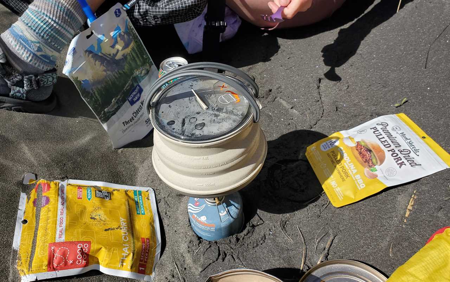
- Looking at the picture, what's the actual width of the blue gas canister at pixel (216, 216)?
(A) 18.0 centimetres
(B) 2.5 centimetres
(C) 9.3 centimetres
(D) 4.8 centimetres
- C
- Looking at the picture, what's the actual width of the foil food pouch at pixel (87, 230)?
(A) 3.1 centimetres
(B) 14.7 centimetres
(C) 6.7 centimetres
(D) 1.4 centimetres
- B
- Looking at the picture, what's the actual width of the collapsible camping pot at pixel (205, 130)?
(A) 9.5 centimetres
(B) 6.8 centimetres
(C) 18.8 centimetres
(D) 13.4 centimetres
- C
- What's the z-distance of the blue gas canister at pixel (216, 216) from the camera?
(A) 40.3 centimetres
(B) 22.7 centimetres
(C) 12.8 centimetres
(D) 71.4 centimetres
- D
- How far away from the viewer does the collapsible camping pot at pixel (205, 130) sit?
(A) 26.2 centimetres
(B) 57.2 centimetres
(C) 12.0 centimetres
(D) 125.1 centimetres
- B
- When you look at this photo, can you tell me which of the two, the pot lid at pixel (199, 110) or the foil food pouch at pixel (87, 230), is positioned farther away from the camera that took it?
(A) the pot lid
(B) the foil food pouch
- B
